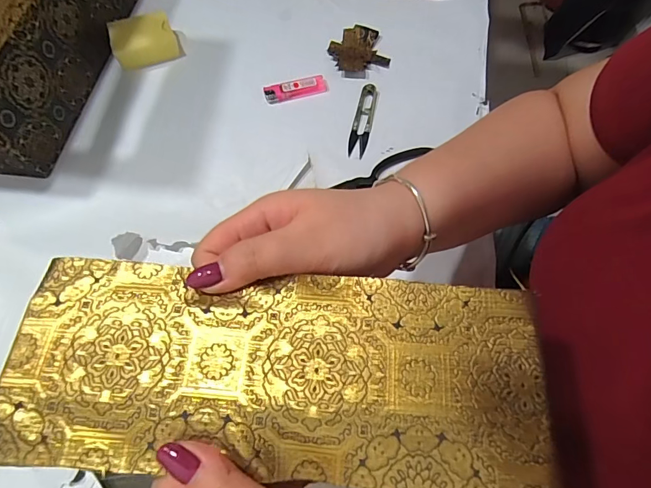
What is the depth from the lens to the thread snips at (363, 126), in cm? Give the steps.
Opposite edges: (367, 83), (350, 156)
Real size across the view ≈ 9.0 cm
Size in the image = √((367 − 350)² + (156 − 83)²) = 75 px
Focal length ≈ 410 px
Depth = focal length × real size / size in the image = 410 × 9.0 / 75 = 49.2 cm
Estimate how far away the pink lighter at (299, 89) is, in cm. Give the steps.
Opposite edges: (264, 97), (326, 83)
Real size across the view ≈ 8.1 cm
Size in the image = √((326 − 264)² + (97 − 83)²) = 64 px
Depth = focal length × real size / size in the image = 410 × 8.1 / 64 = 51.9 cm
